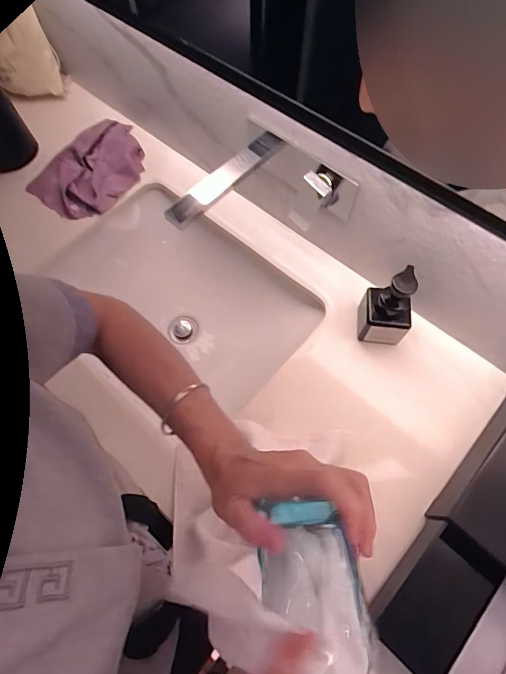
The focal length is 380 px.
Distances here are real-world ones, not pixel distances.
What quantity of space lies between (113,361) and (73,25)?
0.79 metres

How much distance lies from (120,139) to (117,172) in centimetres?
7.3

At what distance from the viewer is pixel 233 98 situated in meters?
0.59

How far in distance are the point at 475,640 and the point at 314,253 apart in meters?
0.61

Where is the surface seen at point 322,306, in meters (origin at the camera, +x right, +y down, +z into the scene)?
(0.127, -0.056, 0.699)

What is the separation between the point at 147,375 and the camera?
1.225 ft

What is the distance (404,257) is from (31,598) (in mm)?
575

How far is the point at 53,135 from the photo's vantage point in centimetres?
98.2

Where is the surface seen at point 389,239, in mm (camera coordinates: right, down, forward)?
(205, -146, 575)

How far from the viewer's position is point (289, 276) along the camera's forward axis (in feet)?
2.37

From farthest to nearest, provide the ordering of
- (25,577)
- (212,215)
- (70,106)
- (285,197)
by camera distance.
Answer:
(70,106), (212,215), (285,197), (25,577)

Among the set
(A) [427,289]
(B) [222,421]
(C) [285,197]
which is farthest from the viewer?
(C) [285,197]

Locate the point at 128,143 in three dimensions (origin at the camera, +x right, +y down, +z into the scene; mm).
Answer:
(-263, -408, 807)

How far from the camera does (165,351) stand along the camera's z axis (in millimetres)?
387

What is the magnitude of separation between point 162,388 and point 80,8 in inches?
31.01

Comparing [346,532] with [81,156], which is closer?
[346,532]

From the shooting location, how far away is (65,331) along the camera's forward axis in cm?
34.0

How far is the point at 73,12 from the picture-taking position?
0.74 metres

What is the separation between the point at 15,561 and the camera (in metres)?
0.21

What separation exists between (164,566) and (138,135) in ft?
2.80

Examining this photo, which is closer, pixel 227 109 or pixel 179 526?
pixel 179 526

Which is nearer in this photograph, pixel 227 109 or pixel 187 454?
pixel 187 454

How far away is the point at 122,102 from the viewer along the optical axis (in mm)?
837
